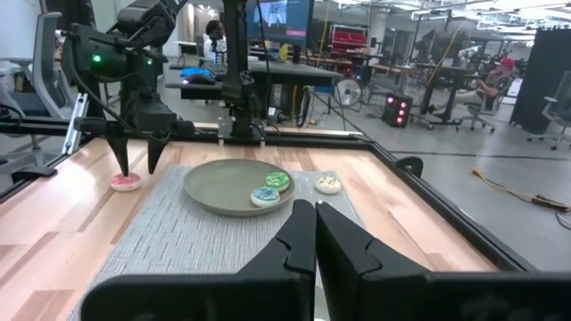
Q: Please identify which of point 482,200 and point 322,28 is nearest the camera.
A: point 482,200
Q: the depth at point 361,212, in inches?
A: about 20.2 inches
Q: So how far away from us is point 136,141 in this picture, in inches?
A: about 27.7 inches
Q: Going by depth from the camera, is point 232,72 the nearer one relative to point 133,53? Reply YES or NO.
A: NO
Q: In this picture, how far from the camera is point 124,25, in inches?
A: about 17.6 inches
